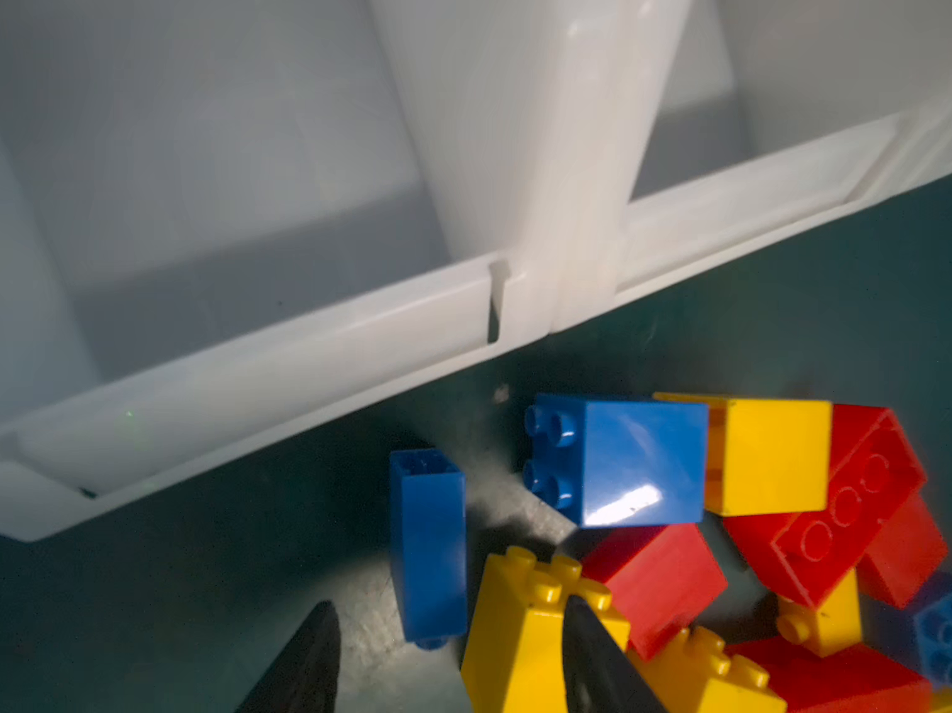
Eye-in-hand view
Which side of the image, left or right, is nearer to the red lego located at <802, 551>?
right
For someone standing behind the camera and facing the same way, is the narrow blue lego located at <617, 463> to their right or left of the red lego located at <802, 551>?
left
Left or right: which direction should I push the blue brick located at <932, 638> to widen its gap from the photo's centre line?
right
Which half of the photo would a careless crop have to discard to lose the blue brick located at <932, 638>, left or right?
right
